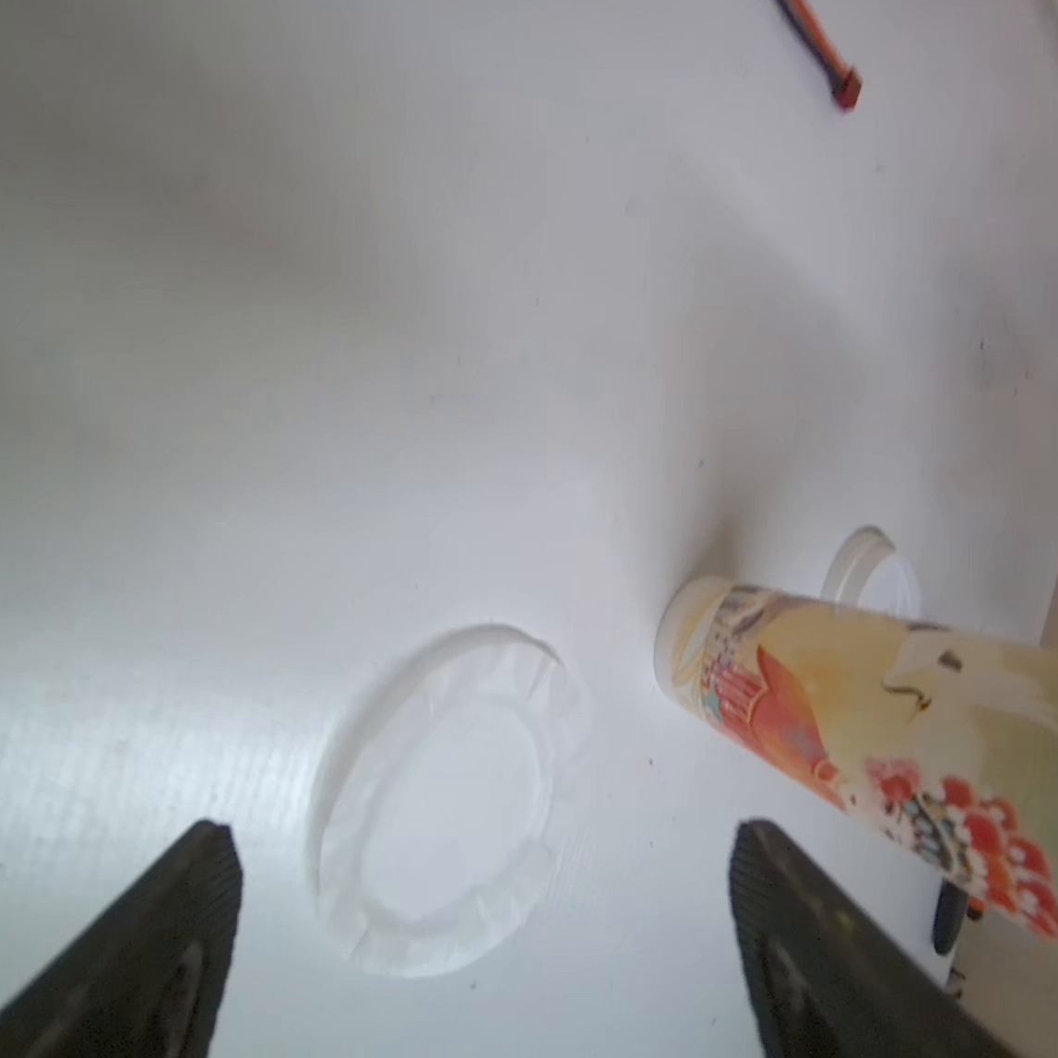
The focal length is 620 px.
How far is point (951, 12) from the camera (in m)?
0.34
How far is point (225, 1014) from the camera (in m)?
0.19
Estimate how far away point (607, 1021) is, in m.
0.30
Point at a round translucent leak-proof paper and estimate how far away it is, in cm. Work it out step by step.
Position in the image: (454, 810)
Edge pixels: (408, 976), (493, 628)
Apparent size = √((493 - 408)² + (976 - 628)²) = 358 px
True size ≈ 12.4 cm
Distance from the camera = focal length · true size / apparent size = 620 · 12.4 / 358 = 21.5 cm
